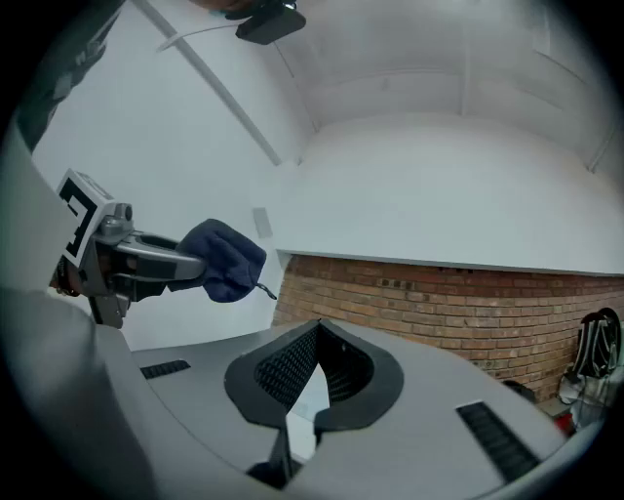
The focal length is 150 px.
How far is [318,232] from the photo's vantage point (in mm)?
985

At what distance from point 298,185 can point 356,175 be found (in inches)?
20.87

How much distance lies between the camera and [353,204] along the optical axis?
96.8 cm

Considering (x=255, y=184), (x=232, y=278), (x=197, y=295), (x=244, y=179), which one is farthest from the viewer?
(x=255, y=184)

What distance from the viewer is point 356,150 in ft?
3.957

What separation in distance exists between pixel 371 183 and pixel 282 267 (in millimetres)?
928

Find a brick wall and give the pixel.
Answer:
[458, 304]

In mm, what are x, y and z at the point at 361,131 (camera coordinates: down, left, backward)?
(-1281, -499, -1324)

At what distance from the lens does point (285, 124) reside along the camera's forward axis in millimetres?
1172

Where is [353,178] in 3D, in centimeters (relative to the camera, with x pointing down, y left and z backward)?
(-55.0, -29.6, -106.8)

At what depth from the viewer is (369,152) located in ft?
3.707

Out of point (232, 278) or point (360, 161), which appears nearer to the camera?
point (232, 278)

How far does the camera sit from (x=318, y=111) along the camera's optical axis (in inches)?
60.44

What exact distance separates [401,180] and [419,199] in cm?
21.2

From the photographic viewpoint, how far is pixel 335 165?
1.221m

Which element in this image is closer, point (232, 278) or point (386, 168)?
point (232, 278)

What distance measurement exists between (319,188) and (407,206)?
686 millimetres

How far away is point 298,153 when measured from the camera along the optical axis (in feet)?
4.617
